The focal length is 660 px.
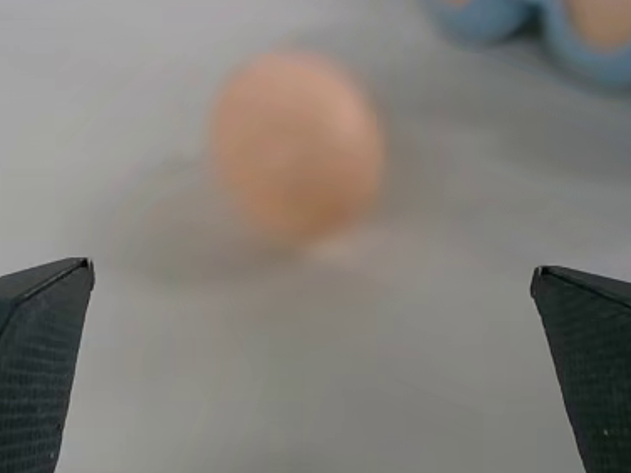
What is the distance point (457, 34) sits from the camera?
23.0cm

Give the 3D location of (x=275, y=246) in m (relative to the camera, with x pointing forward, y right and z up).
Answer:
(0.166, -0.010, -0.003)

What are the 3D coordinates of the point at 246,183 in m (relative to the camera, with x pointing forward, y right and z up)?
(0.159, -0.017, 0.013)

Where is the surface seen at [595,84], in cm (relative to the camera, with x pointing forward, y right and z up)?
(21.8, 8.9, 4.9)

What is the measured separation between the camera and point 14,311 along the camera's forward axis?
2.79 inches

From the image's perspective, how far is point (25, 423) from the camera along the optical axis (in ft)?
0.237

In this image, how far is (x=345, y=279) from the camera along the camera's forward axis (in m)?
0.156

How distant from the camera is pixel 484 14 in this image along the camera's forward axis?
8.47 inches

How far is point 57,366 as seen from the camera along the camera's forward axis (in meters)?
0.084

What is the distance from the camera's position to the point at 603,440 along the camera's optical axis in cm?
8.6

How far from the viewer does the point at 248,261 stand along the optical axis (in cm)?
16.2

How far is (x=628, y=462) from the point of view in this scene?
8.0 centimetres
